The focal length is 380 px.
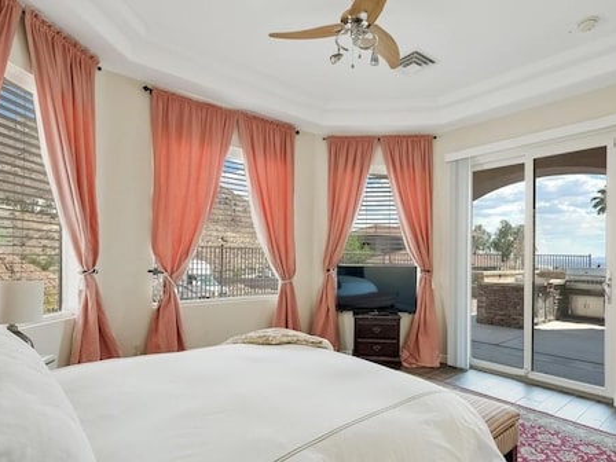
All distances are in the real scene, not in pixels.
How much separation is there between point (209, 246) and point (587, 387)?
382cm

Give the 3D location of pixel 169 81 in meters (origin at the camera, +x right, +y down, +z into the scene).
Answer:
(-1.20, -1.29, 3.41)

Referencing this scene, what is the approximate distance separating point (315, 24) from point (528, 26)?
1579mm

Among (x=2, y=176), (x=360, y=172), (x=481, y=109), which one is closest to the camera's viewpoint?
(x=2, y=176)

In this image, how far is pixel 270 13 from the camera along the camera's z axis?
277cm

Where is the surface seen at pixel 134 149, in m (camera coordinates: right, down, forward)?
(-1.49, -0.69, 3.34)

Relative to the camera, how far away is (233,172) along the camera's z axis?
415 centimetres

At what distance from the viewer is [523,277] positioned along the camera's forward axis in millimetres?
3812

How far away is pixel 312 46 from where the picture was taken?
3157 mm

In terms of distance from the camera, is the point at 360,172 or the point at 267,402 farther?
the point at 360,172

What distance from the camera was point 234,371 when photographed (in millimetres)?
1804

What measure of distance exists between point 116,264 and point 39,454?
2714 millimetres

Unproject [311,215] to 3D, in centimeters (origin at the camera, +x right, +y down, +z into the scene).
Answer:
(5, -18, 461)

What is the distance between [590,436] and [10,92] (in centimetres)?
452

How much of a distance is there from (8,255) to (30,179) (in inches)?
21.0

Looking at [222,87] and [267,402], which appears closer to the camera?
[267,402]

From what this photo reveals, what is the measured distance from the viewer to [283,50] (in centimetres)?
324

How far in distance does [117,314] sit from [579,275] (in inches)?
164

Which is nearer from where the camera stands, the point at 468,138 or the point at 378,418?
the point at 378,418

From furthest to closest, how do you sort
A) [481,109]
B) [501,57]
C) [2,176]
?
[481,109]
[501,57]
[2,176]

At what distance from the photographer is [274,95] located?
3.93 metres

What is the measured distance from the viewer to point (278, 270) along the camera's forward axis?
4.21m

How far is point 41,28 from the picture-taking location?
2594mm
